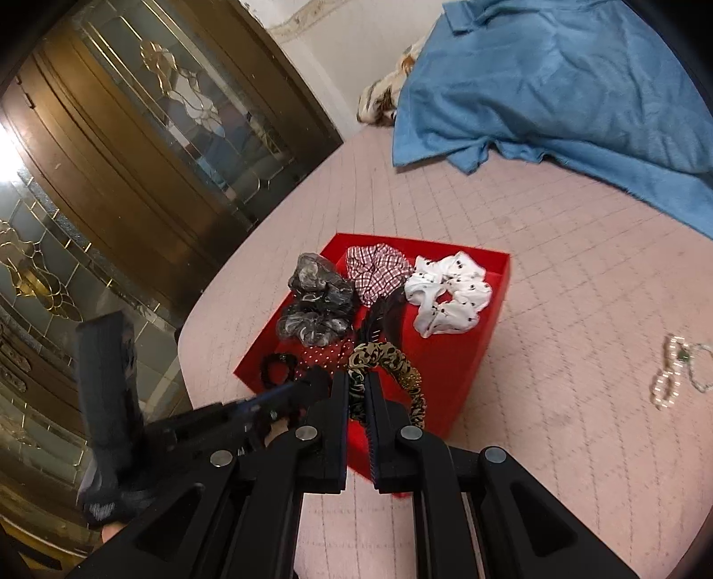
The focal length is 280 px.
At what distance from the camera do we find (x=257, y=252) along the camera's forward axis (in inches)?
22.01

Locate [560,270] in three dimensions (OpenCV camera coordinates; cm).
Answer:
(22.1, -4.0, 22.5)

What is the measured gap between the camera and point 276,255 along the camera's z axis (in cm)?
50.3

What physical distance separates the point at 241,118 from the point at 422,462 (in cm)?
111.2

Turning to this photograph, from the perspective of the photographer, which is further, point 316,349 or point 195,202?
point 195,202

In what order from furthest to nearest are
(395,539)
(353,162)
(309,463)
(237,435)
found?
1. (353,162)
2. (395,539)
3. (237,435)
4. (309,463)

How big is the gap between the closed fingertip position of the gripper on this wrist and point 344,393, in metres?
0.028

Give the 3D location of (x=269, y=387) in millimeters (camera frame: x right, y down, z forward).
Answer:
(-96, 92, 301)

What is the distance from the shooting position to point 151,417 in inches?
34.69

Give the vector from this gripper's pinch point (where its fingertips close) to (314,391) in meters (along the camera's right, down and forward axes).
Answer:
(-0.028, 0.023, 0.061)

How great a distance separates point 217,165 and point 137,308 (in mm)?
593

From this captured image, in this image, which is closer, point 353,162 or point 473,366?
point 473,366

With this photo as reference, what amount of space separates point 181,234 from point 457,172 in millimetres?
870

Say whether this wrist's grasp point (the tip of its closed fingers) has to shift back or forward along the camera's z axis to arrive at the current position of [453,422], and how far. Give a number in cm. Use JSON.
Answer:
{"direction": "forward", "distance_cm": 7.3}

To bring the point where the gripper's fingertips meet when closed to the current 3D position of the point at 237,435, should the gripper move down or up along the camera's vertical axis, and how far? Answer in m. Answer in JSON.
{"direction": "down", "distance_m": 0.030}

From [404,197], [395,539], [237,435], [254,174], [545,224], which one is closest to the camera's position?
[237,435]

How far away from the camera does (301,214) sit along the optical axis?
1.850ft

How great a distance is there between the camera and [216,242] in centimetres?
90.0

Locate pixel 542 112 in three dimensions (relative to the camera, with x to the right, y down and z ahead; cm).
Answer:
(29.4, -30.3, 26.2)

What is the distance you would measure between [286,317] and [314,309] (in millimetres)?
34

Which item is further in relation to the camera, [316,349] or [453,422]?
[316,349]

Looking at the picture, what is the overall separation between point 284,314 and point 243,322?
14.9 centimetres

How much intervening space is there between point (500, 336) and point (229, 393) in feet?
1.130

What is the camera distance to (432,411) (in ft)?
0.702

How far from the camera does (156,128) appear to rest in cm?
59.1

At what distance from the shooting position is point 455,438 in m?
0.195

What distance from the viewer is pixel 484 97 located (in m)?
0.316
